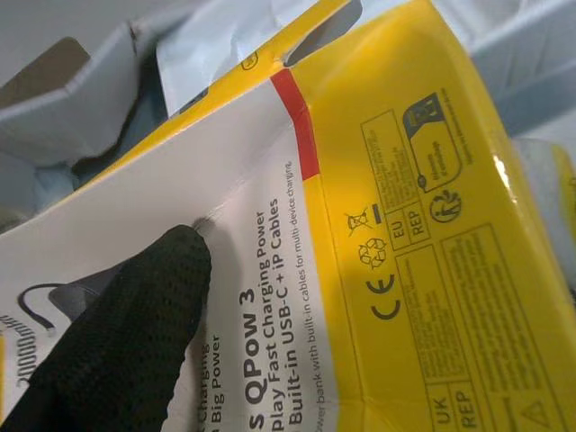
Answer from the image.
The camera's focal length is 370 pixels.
<question>What is the distance between the camera and pixel (440, 224)?
(a) 6.0 cm
(b) 4.2 cm</question>
<answer>a</answer>
<question>Which one is more distant from the lens: pixel (199, 349) or pixel (349, 49)?
(a) pixel (199, 349)
(b) pixel (349, 49)</question>
<answer>a</answer>
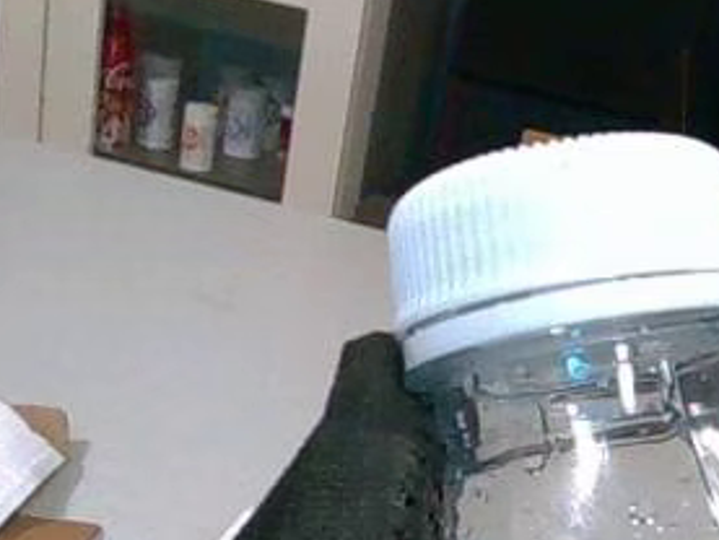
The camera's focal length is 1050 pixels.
<question>What is the distance between the camera and pixel (227, 133)?
(a) 489.0 cm
(b) 239.2 cm
(c) 117.0 cm</question>
<answer>c</answer>
<question>Which one is more distant from the lens: pixel (574, 393) or pixel (180, 157)?
(a) pixel (574, 393)
(b) pixel (180, 157)</question>
<answer>b</answer>
